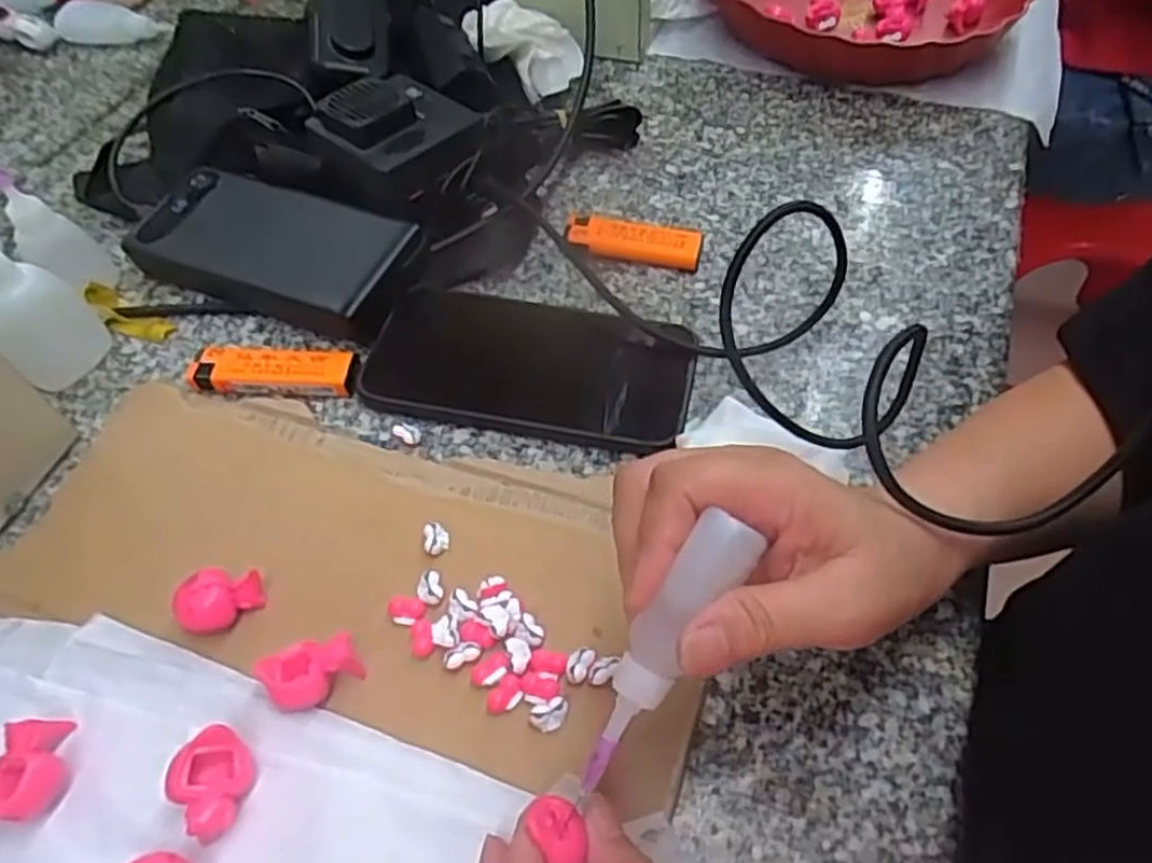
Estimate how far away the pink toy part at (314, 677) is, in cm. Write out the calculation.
Endpoints: (266, 693), (356, 652)
Physical span ≈ 3.7 cm
Apparent span = √((356 - 266)² + (693 - 652)²) = 99 px
Focal length ≈ 790 px
Depth = focal length × physical span / apparent span = 790 × 3.7 / 99 = 29.5 cm
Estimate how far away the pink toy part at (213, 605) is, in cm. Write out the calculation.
Endpoints: (171, 599), (266, 599)
Physical span ≈ 3.8 cm
Apparent span = 266 - 171 = 95 px
Depth = focal length × physical span / apparent span = 790 × 3.8 / 95 = 31.6 cm
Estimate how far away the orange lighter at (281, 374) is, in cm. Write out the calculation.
Endpoints: (188, 368), (354, 373)
Physical span ≈ 8.4 cm
Apparent span = √((354 - 188)² + (373 - 368)²) = 166 px
Depth = focal length × physical span / apparent span = 790 × 8.4 / 166 = 40.0 cm
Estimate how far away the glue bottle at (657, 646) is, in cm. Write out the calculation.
Endpoints: (750, 528), (578, 792)
Physical span ≈ 9.6 cm
Apparent span = √((750 - 578)² + (792 - 528)²) = 315 px
Depth = focal length × physical span / apparent span = 790 × 9.6 / 315 = 24.1 cm
